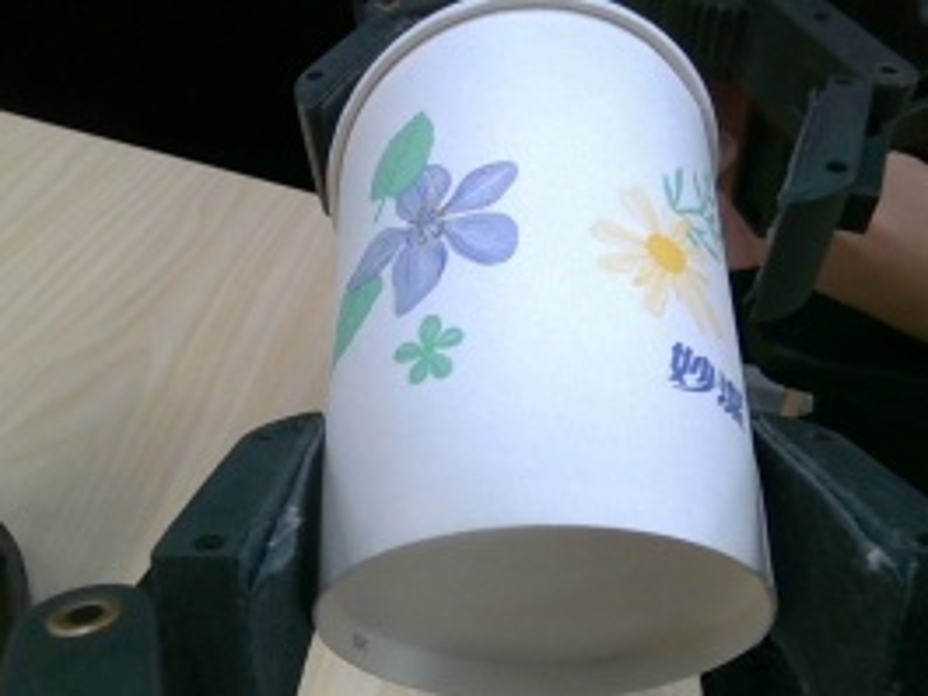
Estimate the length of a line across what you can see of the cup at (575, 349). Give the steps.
True size ≈ 4.5 cm
Edge pixels: (334, 349), (737, 349)
Apparent size = 737 - 334 = 403 px
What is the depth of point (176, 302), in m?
0.363
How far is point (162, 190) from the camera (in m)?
0.443
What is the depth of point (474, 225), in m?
0.080
